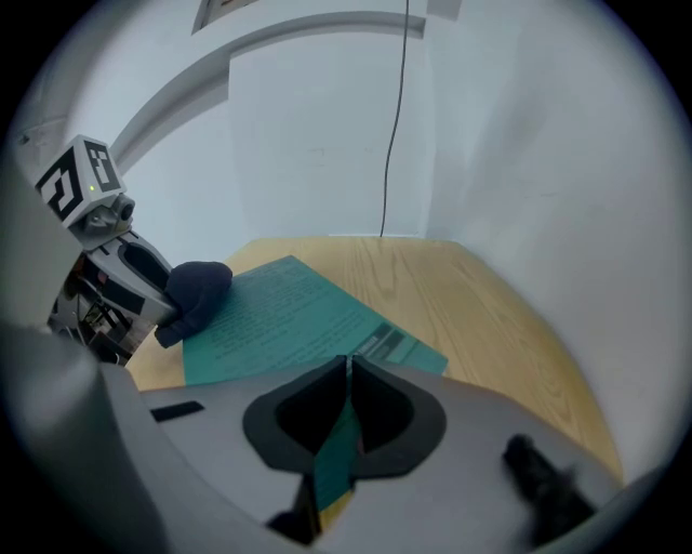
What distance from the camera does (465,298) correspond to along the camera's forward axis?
224 mm

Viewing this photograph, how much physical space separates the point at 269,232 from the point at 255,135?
0.350m

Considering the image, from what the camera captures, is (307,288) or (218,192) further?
(218,192)

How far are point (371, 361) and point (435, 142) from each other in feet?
1.872

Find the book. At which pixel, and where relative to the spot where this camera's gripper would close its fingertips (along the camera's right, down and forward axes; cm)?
(287,314), offset (-5.3, -1.5, 4.6)

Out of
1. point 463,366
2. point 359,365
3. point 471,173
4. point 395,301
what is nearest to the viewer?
point 359,365

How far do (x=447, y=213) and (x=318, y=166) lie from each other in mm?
439

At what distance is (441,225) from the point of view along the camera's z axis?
479 millimetres

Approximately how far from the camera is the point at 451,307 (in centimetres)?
20.7

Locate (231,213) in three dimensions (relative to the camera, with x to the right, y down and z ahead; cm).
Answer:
(-46.4, -24.7, 54.6)

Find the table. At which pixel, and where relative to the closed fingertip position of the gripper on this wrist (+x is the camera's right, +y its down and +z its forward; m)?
(433, 287), offset (0.145, -0.034, 0.142)

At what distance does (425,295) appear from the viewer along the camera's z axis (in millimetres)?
231

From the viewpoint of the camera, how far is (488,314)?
192 mm

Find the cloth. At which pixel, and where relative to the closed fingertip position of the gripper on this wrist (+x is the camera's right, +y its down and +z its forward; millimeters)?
(201,286), offset (-133, -43, 18)

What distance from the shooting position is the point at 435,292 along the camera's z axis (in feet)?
0.774

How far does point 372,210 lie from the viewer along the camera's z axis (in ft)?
1.748

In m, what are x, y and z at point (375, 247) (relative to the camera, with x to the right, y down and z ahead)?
(0.064, -0.067, 0.378)

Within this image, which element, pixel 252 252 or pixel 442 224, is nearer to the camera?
pixel 252 252

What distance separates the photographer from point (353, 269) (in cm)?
29.1

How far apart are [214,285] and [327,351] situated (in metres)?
0.127

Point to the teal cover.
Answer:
[344,432]
